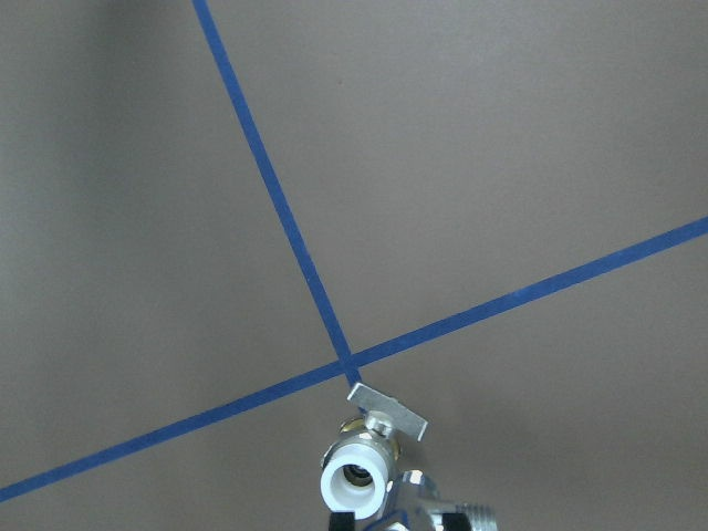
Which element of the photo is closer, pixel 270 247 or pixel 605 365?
pixel 605 365

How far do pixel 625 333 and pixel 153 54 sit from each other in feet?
1.280

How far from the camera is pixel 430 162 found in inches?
13.78

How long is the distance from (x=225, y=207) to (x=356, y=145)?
4.19 inches

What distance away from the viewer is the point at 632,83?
0.330 meters

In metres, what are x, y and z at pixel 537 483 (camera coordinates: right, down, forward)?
(0.119, 0.144, 0.332)

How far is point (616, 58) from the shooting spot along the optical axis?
0.333 metres

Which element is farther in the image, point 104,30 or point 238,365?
point 104,30

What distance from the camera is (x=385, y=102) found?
0.357 metres

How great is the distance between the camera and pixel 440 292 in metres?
0.346

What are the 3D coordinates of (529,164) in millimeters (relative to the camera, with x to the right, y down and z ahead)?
(116, -66, 339)

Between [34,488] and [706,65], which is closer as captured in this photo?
[706,65]

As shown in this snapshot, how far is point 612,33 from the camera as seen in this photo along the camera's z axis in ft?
1.095

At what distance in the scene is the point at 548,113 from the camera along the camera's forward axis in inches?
13.30

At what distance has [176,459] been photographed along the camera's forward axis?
37.5 centimetres

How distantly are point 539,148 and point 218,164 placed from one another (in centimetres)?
22.6

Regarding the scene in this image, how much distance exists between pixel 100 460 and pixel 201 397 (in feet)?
0.318

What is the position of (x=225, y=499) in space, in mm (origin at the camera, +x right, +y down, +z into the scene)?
(-93, 170, 367)

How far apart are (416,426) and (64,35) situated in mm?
396

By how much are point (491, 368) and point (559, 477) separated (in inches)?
3.17

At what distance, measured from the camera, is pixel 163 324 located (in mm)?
380
